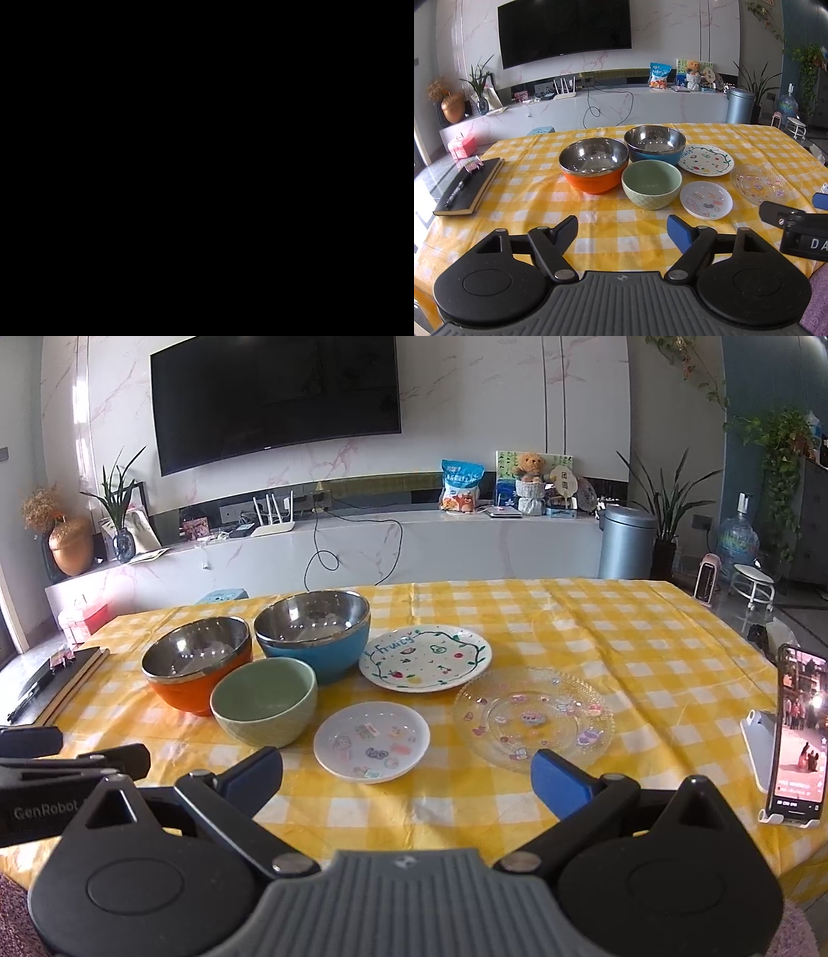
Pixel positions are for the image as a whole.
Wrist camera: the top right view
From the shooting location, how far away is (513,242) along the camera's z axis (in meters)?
0.09

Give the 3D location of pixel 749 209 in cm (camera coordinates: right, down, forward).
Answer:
(24.3, 6.9, 30.4)

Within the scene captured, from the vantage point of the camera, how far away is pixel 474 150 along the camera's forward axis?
157.4 cm

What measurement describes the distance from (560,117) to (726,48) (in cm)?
184.2

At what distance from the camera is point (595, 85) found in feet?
5.68

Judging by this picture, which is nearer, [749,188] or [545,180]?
[749,188]

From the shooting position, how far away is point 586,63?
1.60m

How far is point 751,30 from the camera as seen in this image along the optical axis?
134.0 centimetres

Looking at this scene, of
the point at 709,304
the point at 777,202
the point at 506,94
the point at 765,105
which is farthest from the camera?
the point at 765,105

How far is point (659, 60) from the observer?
160.8 centimetres

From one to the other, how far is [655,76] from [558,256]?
1882 mm

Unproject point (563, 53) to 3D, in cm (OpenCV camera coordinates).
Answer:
(-51.3, -106.7, 143.7)

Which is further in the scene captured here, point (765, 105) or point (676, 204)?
point (765, 105)

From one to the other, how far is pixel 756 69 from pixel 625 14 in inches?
62.98

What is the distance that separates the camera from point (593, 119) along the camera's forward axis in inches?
64.90

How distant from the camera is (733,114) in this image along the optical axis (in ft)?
4.97

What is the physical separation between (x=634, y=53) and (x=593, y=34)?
1.410ft
